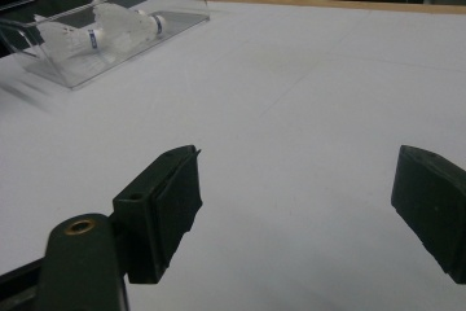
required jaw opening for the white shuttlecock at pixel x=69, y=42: 1.3 inches.
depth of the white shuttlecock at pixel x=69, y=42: 12.9 inches.
